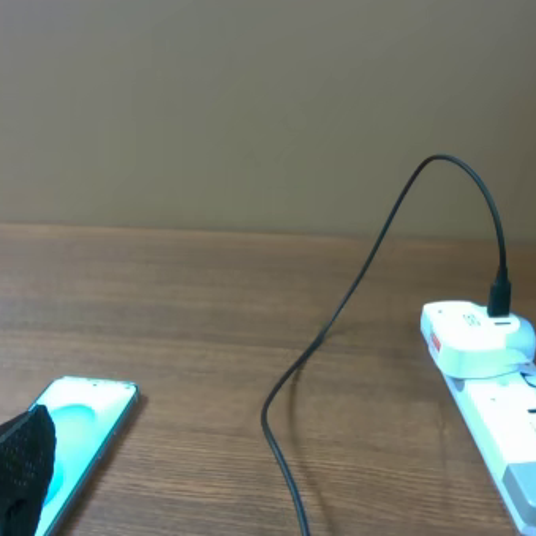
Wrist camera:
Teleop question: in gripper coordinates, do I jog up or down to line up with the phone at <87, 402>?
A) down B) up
A
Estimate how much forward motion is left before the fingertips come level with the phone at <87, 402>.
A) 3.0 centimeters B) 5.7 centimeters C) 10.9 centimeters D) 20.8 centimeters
D
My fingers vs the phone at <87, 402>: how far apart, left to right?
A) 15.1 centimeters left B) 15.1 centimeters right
A
